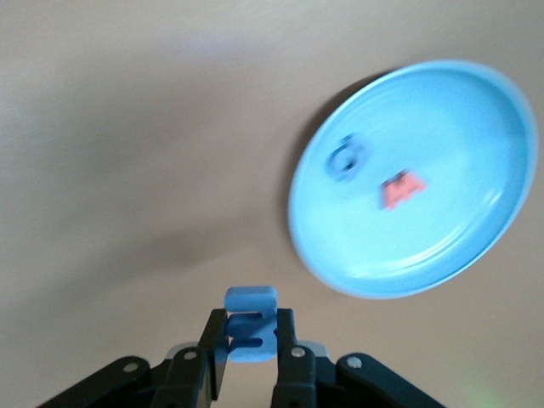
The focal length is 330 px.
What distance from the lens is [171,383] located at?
0.311 feet

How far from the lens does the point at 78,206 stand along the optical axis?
0.243 m

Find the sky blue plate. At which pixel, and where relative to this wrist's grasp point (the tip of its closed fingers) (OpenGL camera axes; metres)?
(460, 127), offset (0.156, 0.121, -0.090)

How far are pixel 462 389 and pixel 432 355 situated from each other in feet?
0.311

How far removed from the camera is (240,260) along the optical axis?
28.5 centimetres

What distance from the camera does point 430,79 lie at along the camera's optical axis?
22.7 centimetres

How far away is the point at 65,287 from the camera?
27.2 cm

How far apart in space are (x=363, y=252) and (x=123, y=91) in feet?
0.745

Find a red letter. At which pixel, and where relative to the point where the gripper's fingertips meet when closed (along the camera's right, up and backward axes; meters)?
(403,189), offset (0.116, 0.073, -0.102)

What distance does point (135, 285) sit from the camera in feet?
0.922

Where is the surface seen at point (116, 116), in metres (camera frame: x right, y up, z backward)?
(-0.106, 0.060, -0.220)

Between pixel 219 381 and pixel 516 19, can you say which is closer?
pixel 219 381

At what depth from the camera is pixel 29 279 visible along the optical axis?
26.4 cm

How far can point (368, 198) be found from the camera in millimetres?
272

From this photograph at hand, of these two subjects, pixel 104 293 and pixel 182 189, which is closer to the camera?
pixel 182 189

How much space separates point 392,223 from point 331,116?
0.396ft

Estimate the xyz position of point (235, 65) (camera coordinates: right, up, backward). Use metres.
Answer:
(-0.026, 0.093, -0.217)

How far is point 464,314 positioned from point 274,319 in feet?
1.010

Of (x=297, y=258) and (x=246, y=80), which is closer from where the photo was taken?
(x=246, y=80)

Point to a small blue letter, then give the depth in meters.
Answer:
(346, 160), 0.251 meters
